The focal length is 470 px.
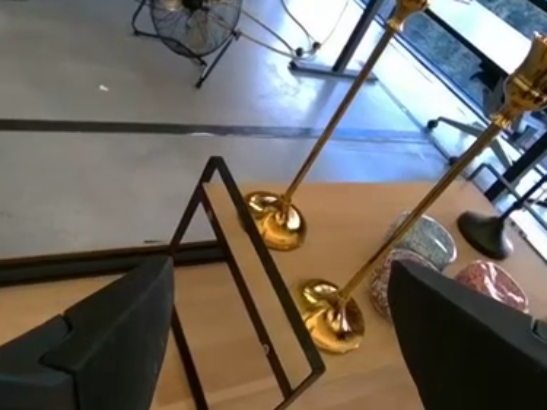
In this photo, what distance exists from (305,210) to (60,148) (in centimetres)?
154.7

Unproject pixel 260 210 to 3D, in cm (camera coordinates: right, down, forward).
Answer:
(-1.2, 0.5, 41.9)

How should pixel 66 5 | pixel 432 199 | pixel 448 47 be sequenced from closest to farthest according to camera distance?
pixel 432 199 → pixel 66 5 → pixel 448 47

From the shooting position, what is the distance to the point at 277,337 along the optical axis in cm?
33.6

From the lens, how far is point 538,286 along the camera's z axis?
546 mm

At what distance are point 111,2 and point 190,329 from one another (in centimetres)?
267.5

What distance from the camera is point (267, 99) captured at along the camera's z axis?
8.615 feet

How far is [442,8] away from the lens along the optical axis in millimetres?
2272

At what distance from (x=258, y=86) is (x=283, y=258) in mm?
2399

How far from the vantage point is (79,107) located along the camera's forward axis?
194.0cm

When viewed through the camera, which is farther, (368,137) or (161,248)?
(368,137)

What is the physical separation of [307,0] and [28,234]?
3201mm

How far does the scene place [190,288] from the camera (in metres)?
0.524

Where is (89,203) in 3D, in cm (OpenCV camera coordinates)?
(-65.0, -0.5, 162.2)

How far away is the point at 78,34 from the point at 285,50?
138.1cm

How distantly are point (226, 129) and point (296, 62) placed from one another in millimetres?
1049

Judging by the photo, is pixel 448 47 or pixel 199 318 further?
pixel 448 47

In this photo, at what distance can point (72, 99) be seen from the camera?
1.947m

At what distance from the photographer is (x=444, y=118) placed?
126.11 inches

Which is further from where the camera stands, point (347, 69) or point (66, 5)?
point (347, 69)

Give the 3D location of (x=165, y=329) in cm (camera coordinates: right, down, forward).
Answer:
(-2.3, 2.6, 9.7)

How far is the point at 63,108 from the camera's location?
1.890 m

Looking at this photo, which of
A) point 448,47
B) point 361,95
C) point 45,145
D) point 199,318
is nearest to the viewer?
point 199,318
